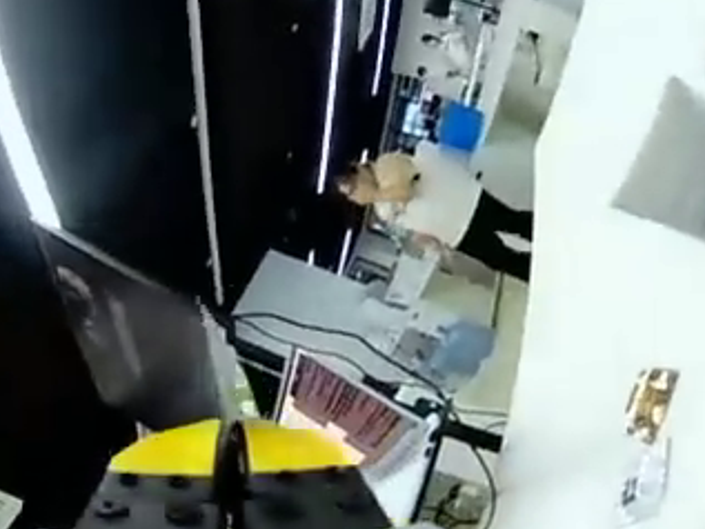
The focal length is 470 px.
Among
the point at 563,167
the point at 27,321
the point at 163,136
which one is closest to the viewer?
the point at 563,167

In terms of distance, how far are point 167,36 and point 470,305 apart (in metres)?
3.078

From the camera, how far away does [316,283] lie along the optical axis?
476.1cm

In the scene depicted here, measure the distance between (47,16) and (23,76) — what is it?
12.34 inches

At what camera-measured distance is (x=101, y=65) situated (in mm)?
2024

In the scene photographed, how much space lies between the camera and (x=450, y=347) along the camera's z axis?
3.595 m

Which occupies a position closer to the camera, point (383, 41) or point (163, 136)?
point (163, 136)

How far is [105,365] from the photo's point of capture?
32.70 inches

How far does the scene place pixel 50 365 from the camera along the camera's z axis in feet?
7.985

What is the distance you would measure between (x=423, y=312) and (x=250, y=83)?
7.851 feet

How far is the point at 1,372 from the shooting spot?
80.78 inches

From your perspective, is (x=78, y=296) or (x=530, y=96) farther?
(x=530, y=96)

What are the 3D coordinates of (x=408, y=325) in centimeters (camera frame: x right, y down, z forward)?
(49.4, 52.9, 403.5)

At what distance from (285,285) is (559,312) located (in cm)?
437.5

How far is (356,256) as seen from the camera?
5820 millimetres

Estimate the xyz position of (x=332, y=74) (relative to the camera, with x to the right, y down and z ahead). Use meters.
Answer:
(-0.156, -2.062, 4.822)

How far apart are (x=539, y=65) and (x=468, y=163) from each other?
125.7 centimetres

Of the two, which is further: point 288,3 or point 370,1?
point 370,1

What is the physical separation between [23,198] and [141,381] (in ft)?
4.602

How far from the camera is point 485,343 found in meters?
3.522

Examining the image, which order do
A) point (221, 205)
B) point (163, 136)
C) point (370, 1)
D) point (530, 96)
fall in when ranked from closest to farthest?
point (163, 136) < point (530, 96) < point (221, 205) < point (370, 1)

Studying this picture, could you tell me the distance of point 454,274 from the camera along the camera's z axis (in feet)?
13.371

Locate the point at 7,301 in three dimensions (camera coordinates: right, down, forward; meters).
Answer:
(-1.786, 0.244, 1.975)
